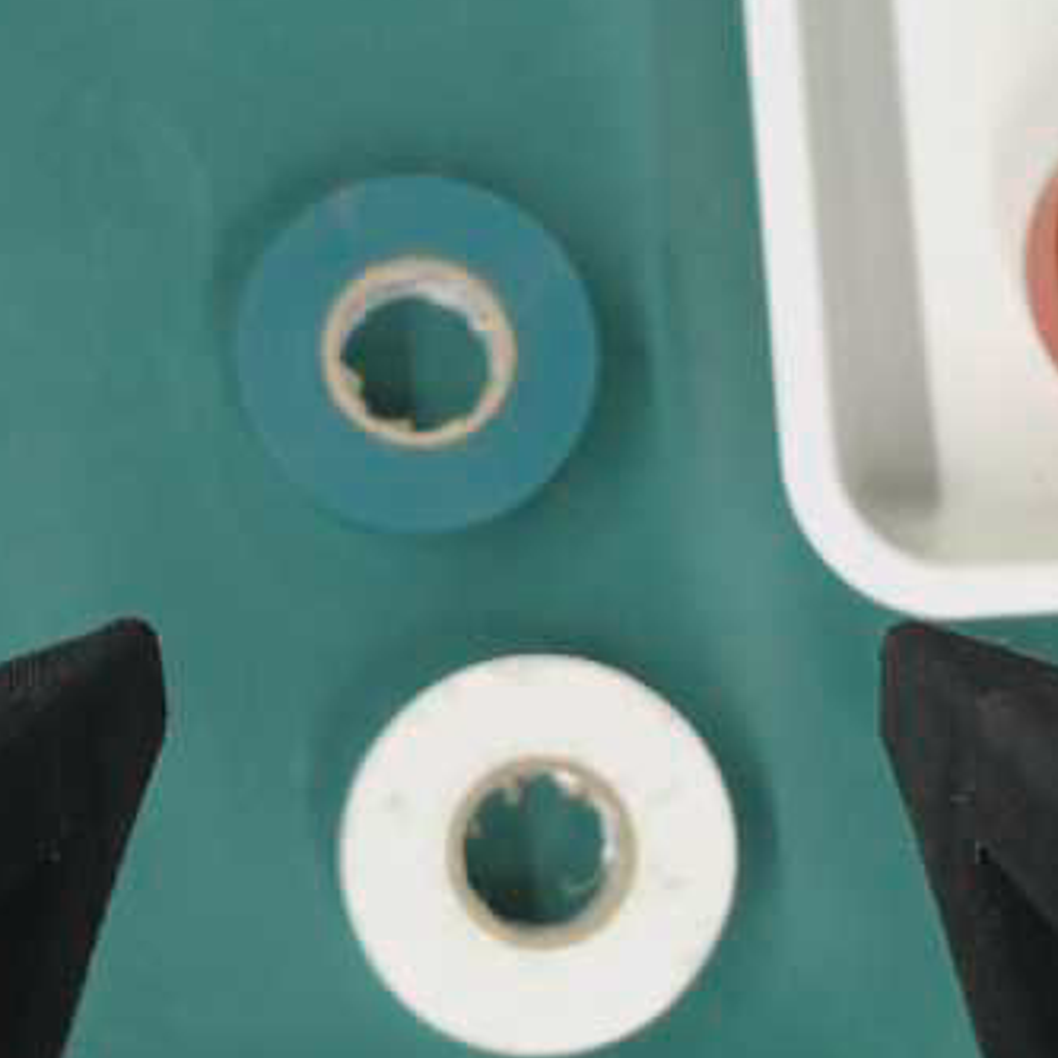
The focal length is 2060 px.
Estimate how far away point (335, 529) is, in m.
0.41
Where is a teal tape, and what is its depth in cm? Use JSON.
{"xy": [395, 236], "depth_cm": 40.0}
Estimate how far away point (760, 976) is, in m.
0.40
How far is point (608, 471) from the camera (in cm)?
41.2
